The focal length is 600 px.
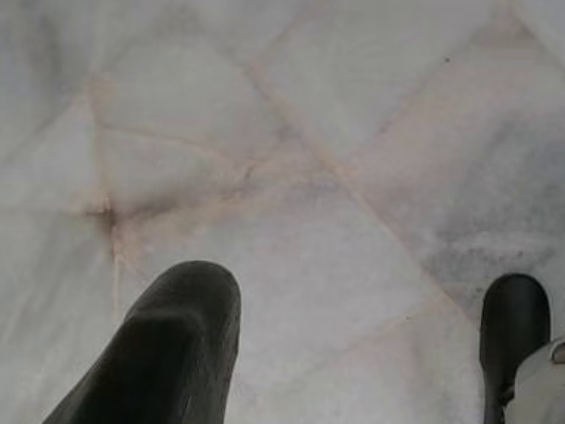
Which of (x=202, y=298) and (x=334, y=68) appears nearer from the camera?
(x=202, y=298)

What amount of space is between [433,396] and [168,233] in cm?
34.0

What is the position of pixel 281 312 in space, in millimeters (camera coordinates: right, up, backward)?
(1, -111, -654)

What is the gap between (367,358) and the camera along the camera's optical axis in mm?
637

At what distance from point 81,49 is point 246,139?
0.21m

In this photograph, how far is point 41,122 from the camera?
706 millimetres

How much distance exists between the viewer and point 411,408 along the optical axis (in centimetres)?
62.8

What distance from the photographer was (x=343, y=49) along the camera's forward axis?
0.65 meters

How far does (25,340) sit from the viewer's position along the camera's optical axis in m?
0.71

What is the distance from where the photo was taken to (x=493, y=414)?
58.3 centimetres

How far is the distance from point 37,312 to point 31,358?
53 millimetres

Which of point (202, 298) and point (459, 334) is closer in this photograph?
point (202, 298)

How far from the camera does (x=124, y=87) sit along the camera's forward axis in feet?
2.26

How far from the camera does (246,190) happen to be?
66.3cm

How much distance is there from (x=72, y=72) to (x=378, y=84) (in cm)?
34.1

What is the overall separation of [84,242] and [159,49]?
230 mm

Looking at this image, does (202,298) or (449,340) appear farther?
(449,340)

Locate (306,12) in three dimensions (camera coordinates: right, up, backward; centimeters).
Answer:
(2.8, 21.5, -65.4)

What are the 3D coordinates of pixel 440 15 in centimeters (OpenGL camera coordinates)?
(16.9, 21.0, -62.9)

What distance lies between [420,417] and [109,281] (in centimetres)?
37.4

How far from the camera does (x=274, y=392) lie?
65.5 centimetres
